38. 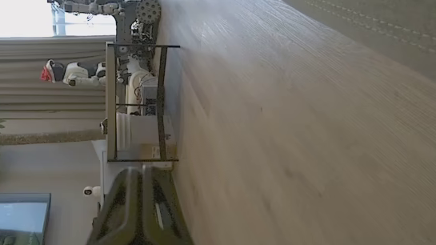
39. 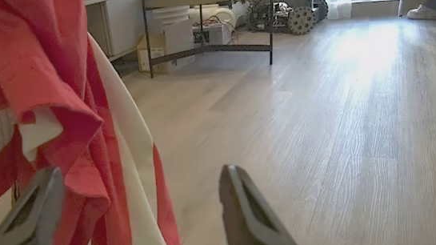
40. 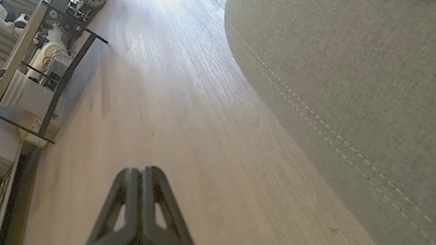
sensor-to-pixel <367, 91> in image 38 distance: 0.77 metres
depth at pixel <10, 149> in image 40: 2.17 metres
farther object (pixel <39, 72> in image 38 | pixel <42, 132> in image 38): Pixel <39, 72> in image 38
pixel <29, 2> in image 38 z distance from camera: 3.44 metres
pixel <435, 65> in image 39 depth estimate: 2.08 metres
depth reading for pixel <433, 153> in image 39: 1.29 metres
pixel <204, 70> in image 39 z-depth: 2.39 metres
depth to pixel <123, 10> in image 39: 2.27 metres
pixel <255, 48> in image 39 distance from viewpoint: 2.41 metres
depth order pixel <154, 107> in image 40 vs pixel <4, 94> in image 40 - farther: Pixel <4, 94> in image 40
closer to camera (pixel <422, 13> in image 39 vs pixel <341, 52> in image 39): Pixel <341, 52> in image 39
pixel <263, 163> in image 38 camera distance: 1.25 metres
